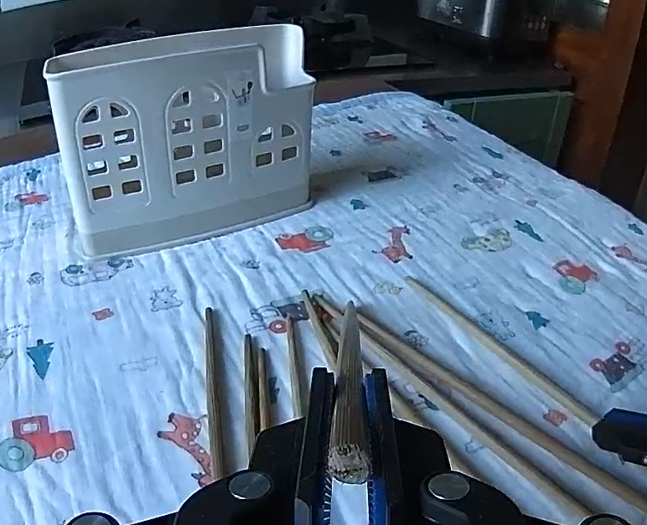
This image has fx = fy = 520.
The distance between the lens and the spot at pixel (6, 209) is 16.2 inches.
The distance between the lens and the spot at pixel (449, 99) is 35.5 inches.
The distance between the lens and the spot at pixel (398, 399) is 10.3 inches.
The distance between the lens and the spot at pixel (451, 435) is 9.7 inches.
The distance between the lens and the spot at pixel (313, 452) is 3.4 inches.
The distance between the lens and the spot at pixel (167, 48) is 13.8 inches.
